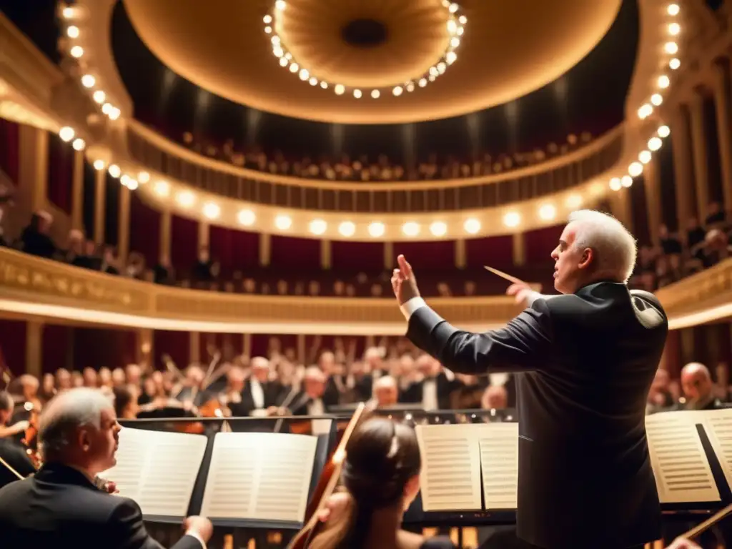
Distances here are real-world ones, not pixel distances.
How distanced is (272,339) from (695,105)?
1126 cm

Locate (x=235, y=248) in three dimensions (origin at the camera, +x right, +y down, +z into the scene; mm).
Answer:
(-3778, -756, 19734)

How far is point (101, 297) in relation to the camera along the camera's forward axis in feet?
38.7

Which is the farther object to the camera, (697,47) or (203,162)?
(203,162)

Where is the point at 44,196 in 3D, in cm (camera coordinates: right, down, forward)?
(-610, -149, 1295)

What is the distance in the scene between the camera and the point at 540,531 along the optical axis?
1.86 m

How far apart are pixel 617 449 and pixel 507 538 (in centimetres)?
87

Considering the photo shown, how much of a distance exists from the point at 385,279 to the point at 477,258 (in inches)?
148

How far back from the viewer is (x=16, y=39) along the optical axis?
10.5 metres

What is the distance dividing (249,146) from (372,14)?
800 cm

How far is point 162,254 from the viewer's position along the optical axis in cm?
1770

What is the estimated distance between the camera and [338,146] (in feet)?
66.3

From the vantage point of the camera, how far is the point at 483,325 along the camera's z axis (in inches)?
674

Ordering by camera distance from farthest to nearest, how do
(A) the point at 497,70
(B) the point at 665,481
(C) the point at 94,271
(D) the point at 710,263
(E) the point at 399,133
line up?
(E) the point at 399,133 > (A) the point at 497,70 > (C) the point at 94,271 > (D) the point at 710,263 > (B) the point at 665,481

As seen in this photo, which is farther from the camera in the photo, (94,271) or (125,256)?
(125,256)

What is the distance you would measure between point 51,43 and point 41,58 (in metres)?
0.70

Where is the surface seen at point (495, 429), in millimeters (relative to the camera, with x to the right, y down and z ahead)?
(609, 730, 3215)

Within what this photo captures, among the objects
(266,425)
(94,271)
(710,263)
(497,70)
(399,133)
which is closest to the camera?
(266,425)

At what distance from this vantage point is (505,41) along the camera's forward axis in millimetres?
13562

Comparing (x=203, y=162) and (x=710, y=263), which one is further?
(x=203, y=162)

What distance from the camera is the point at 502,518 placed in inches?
120

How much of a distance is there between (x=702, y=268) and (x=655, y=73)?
3046 mm

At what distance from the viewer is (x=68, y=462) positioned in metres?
2.00
